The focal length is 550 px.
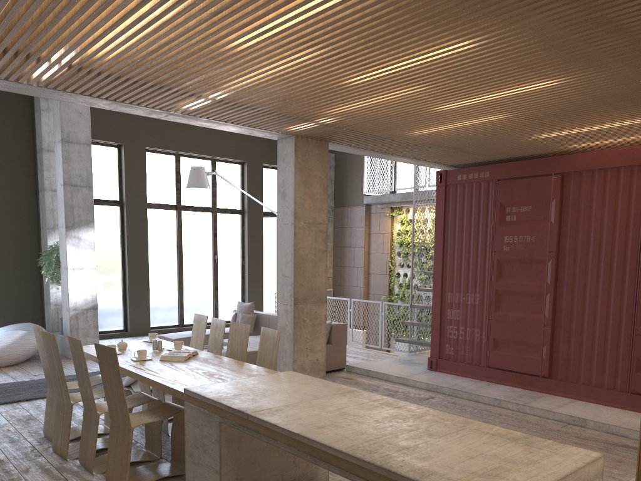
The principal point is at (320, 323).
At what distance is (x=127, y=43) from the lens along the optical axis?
11.9ft

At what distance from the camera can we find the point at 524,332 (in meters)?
7.47

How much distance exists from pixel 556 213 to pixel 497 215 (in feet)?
2.78

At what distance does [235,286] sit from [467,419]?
38.2ft

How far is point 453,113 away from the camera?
17.1 feet

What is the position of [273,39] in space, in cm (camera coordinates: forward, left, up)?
(350, 30, 181)

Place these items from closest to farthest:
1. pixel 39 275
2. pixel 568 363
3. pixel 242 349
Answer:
pixel 242 349, pixel 568 363, pixel 39 275

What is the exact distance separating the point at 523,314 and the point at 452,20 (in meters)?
5.03

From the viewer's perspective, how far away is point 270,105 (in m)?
5.01

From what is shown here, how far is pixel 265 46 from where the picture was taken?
11.7ft

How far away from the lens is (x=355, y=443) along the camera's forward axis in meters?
2.92

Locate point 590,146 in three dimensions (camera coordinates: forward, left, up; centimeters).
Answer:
(674, -332, 216)

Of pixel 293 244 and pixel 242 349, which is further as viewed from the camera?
pixel 293 244

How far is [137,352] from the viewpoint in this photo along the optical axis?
5.33 m

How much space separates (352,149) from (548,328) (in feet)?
11.4

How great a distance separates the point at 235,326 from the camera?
19.1 feet

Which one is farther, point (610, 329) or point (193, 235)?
point (193, 235)

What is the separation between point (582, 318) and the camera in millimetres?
6920

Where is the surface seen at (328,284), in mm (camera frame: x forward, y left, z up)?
(14673, -226, 1031)

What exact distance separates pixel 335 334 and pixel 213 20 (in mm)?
6073

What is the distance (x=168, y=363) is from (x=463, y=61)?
11.6ft

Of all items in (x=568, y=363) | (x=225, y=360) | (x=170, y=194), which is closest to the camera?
(x=225, y=360)

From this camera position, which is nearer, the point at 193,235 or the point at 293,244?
the point at 293,244
